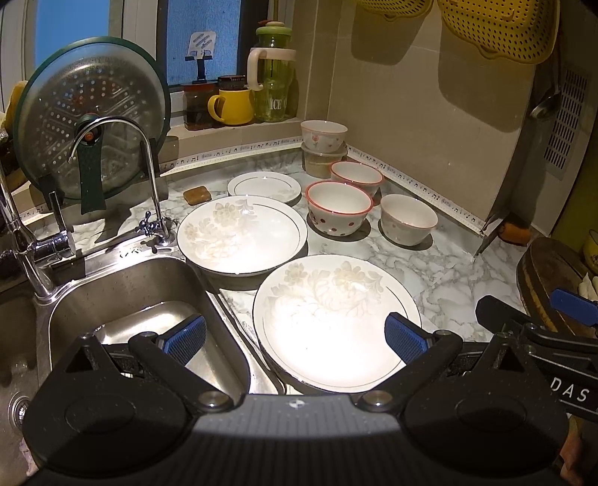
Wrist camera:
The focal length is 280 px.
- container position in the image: (324, 135)
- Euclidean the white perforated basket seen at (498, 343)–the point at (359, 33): Not in view
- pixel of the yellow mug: (232, 106)
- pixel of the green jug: (274, 75)
